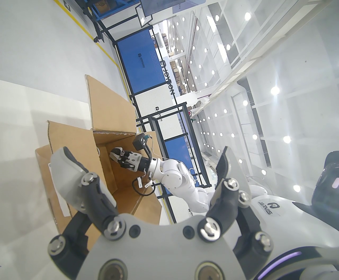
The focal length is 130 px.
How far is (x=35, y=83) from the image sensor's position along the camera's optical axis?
38.86 inches

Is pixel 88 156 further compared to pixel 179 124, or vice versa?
pixel 179 124

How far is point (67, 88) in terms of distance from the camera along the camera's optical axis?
135.0cm

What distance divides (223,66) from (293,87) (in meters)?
2.336

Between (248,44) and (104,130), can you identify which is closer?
(104,130)

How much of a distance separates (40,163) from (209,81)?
6.605 m

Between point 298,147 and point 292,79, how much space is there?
201.2 cm

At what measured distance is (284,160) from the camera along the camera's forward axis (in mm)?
4017

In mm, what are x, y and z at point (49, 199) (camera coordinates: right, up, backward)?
(-266, -134, -281)

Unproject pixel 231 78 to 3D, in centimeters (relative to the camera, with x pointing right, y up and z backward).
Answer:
(255.6, 232.3, -455.7)

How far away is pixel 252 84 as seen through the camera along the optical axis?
4.416 metres

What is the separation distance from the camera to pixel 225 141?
6209mm

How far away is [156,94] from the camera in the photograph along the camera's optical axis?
3.238 m

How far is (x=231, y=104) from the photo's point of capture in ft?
17.413

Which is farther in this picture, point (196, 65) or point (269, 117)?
point (196, 65)

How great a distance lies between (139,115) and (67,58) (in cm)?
196.1

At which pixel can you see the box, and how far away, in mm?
[106,111], 323 mm

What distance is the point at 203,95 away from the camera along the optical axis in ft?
18.032
